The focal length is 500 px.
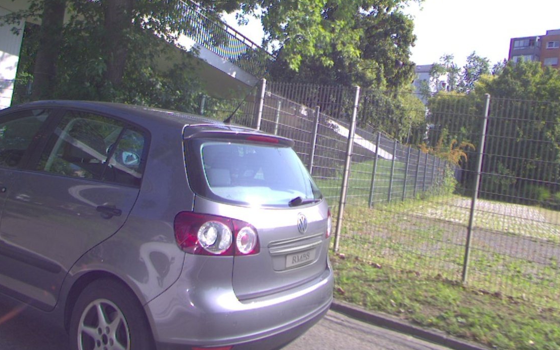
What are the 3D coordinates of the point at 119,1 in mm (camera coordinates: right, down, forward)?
(-2734, -2838, 8352)

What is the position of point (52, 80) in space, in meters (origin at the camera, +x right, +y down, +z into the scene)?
(-4.37, -1.74, 9.49)

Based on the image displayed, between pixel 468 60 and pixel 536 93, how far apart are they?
1356 inches

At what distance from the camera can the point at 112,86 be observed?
8.57 m

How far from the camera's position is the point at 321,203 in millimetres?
3113

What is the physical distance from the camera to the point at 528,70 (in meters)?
40.9

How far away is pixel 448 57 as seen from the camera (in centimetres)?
7387

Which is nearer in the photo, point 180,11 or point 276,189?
point 276,189

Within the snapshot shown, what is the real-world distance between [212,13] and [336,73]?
11.6 meters

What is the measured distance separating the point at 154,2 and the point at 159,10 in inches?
6.0

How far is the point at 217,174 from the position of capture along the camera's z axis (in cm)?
255

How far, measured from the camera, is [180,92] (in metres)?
9.18

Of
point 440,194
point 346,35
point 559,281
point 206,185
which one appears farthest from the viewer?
point 440,194

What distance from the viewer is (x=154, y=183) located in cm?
276

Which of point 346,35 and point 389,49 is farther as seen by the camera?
point 389,49

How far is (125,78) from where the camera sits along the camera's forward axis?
1008cm

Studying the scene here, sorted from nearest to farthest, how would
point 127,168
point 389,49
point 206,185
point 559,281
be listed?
1. point 206,185
2. point 127,168
3. point 559,281
4. point 389,49

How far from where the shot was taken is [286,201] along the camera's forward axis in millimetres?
2877

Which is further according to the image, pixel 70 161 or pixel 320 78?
pixel 320 78

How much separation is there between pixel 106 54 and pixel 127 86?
1361 millimetres

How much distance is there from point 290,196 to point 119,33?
21.3ft

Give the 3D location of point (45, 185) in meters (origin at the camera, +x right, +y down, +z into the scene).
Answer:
(-1.45, 0.06, 3.11)

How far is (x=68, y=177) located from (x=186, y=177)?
98 centimetres
